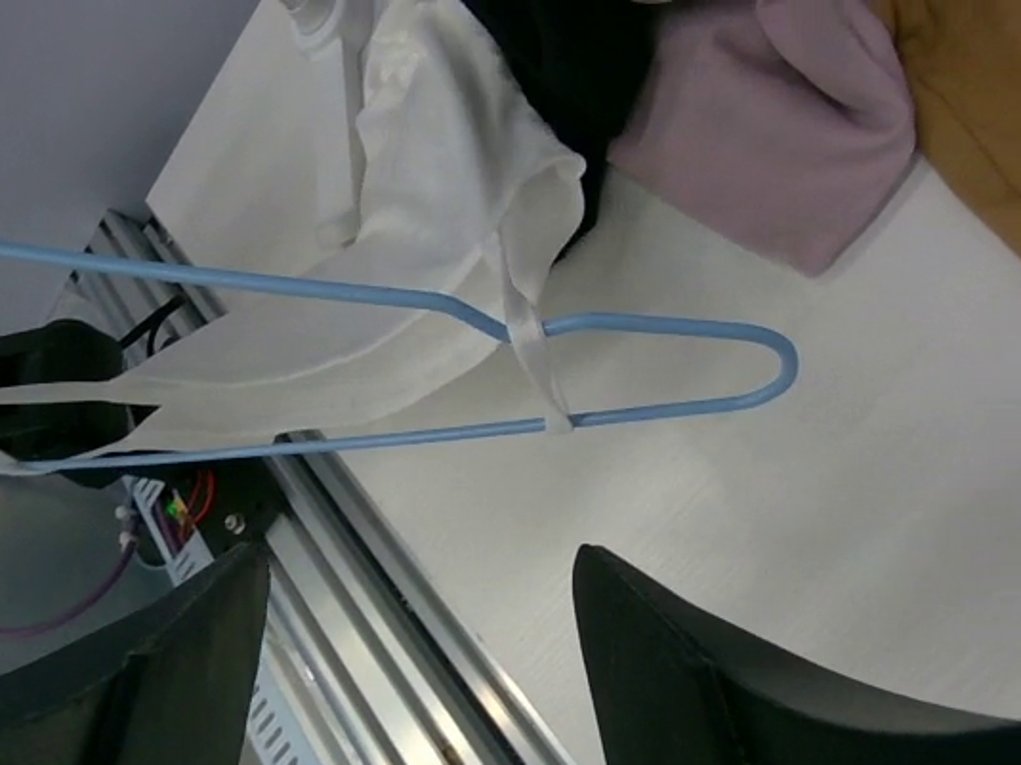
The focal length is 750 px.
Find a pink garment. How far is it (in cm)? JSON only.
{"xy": [773, 123], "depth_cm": 31.7}
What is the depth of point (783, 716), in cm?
6.8
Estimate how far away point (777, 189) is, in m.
0.319
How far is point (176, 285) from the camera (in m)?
0.624
